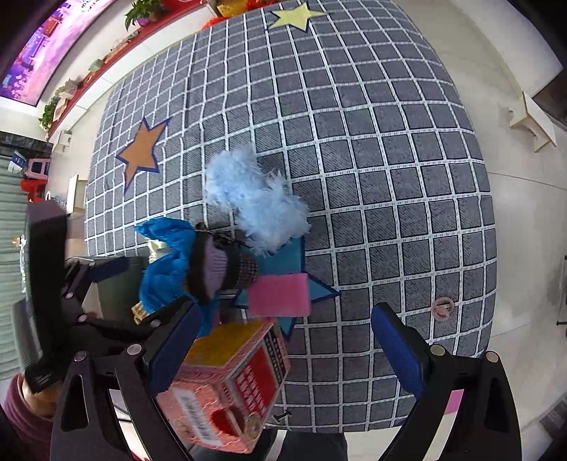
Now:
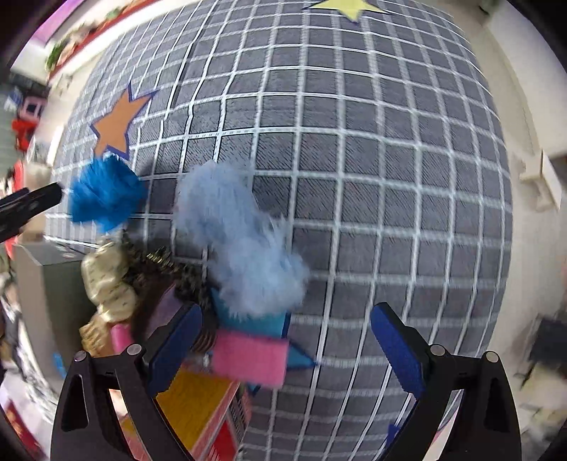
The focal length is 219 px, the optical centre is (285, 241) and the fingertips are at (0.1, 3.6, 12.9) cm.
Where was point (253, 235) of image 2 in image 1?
[262, 189]
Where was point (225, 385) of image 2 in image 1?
[258, 326]
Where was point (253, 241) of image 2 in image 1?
[263, 192]
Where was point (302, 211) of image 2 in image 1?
[295, 172]
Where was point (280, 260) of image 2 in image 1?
[283, 198]
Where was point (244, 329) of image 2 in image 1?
[270, 270]
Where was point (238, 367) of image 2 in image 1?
[269, 308]
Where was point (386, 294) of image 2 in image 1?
[375, 216]
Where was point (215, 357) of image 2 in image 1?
[250, 304]
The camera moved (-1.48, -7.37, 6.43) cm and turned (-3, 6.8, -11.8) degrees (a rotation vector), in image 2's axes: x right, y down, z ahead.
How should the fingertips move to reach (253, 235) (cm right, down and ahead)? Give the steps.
Match in image 1: (262, 189)
Lens distortion: small
Without the rotation = (262, 189) rotated by (3, -6.8, 11.8) degrees = (248, 169)
Disparity in y = 169 - 235 = -66 px
Pixels from centre = 169 - 241 = -72 px
Depth = (focal length * move down - pixels from centre * move ahead) / disparity = (219 * (-7.37) - (-72) * 6.43) / (-66) = (-1614.03 - (-462.96)) / (-66) = -1151.07 / (-66) = 17.4 cm
Right of the camera = (x - centre x) * depth / focal length = (253 - 285) * 17.4 / 219 = -2.5 cm
Down from the camera = (y - centre y) * depth / focal length = (235 - 241) * 17.4 / 219 = -0.5 cm
From the fingertips = (right, down, depth) - fingertips = (-2.5, -0.5, 17.4) - (0.1, 3.6, 12.9) = (-2.6, -4.1, 4.5) cm
Between the fingers? no
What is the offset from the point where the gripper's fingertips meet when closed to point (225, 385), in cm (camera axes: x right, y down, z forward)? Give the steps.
Match in image 1: (258, 326)
Lens distortion: too large to triangulate
Depth ≈ 17.3 cm
Right of the camera ≈ -5.8 cm
Down from the camera ≈ 14.0 cm
From the fingertips = (right, down, depth) - fingertips = (-5.8, 14.0, 17.3) - (0.1, 3.6, 12.9) = (-5.9, 10.4, 4.4) cm
Between the fingers? no
